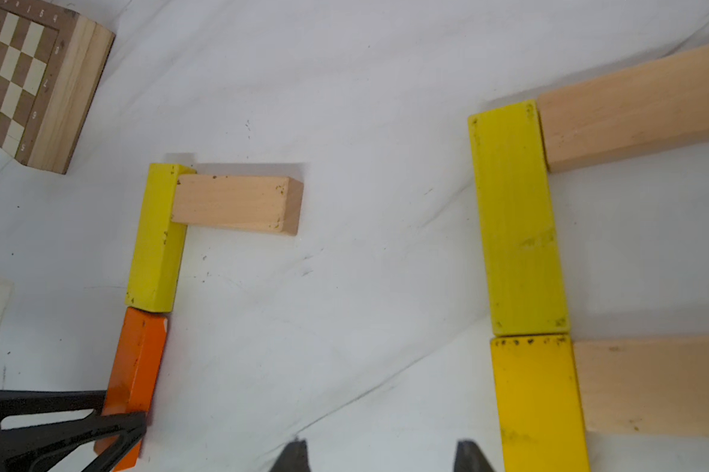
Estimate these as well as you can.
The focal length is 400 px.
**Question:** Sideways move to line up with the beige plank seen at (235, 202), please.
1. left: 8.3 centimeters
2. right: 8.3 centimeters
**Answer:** 1. left: 8.3 centimeters

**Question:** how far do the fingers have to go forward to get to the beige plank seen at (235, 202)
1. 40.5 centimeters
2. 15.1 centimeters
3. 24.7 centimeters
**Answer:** 2. 15.1 centimeters

